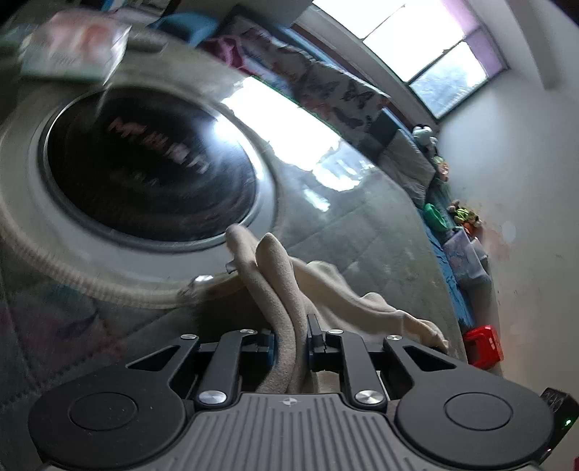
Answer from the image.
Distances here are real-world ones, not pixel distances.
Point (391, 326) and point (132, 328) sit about 19.4 cm from each other.
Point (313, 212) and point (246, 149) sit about 11.4 cm from each other.
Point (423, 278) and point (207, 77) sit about 52.2 cm from each other.
